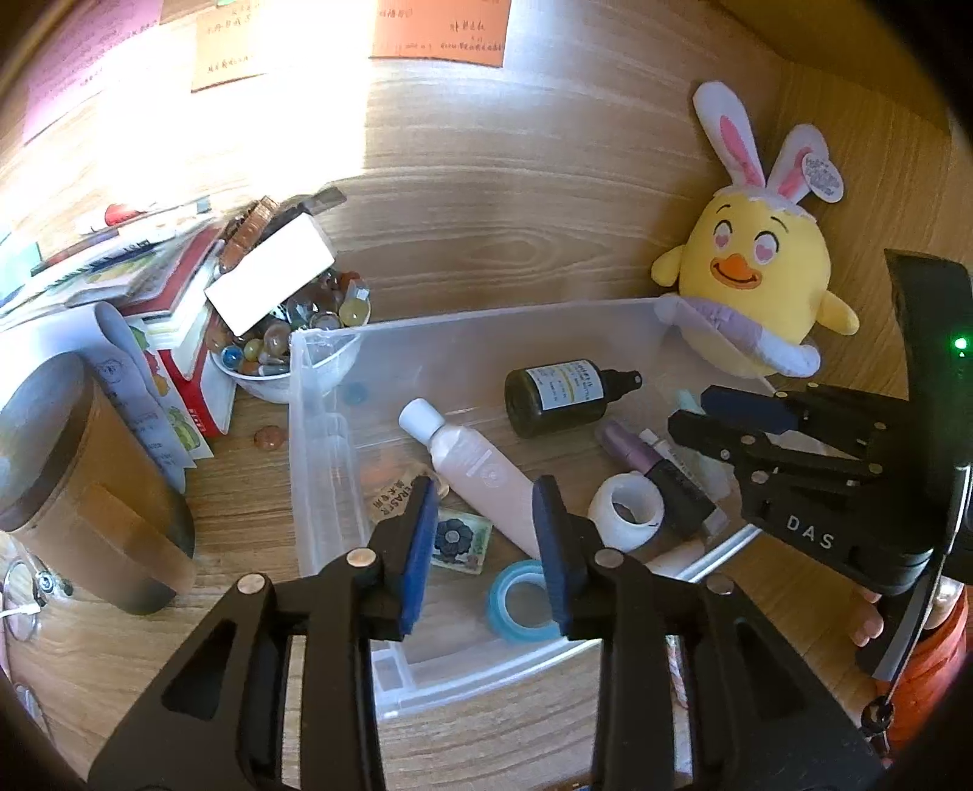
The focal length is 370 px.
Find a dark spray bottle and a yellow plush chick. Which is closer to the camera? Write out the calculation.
Dark spray bottle: pixel (559, 397), depth ≈ 20.4 cm
Yellow plush chick: pixel (753, 286), depth ≈ 23.4 cm
Compare the depths: 20.4 < 23.4
Closer: dark spray bottle
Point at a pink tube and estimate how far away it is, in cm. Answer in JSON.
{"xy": [480, 475], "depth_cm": 19.0}
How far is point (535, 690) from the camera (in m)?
0.127
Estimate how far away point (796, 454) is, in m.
0.108
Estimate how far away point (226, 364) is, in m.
0.174
